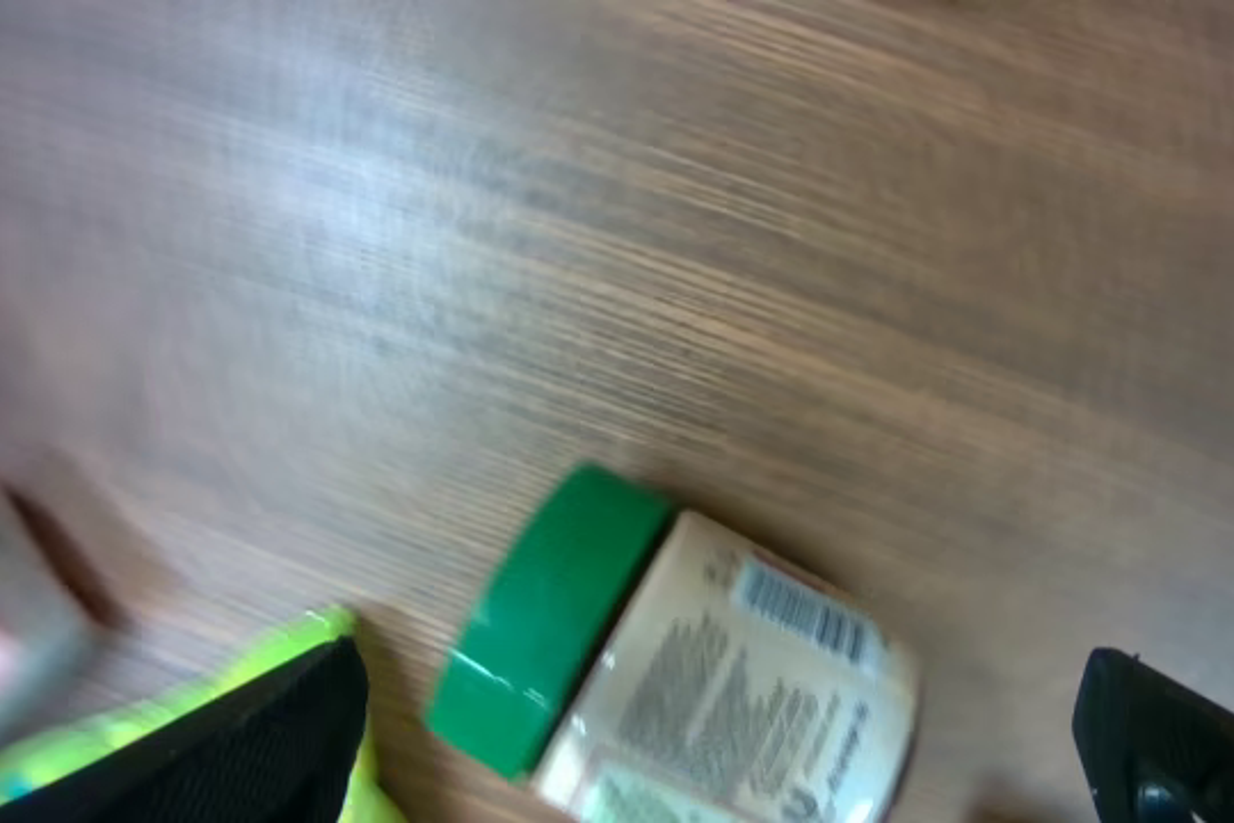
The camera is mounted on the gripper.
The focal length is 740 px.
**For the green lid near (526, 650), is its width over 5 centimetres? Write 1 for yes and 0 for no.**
0

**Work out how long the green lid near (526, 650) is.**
approximately 5.9 centimetres

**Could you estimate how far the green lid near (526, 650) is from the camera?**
approximately 13.0 centimetres

